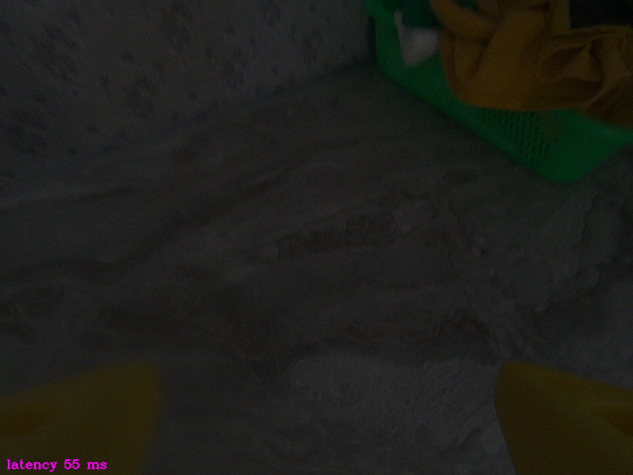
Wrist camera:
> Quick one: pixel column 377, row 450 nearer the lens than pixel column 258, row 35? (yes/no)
Yes
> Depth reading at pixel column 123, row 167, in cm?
About 40.1 cm
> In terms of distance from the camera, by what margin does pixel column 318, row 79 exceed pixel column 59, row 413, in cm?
About 47.1 cm
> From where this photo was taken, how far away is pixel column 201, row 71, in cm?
About 44.3 cm
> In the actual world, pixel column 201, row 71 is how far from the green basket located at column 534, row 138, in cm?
About 37.5 cm
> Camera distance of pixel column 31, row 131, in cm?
About 37.5 cm
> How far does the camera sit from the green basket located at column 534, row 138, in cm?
About 40.5 cm
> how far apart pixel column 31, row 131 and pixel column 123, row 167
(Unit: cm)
About 8.8 cm
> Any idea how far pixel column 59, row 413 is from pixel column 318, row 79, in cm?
About 53.5 cm
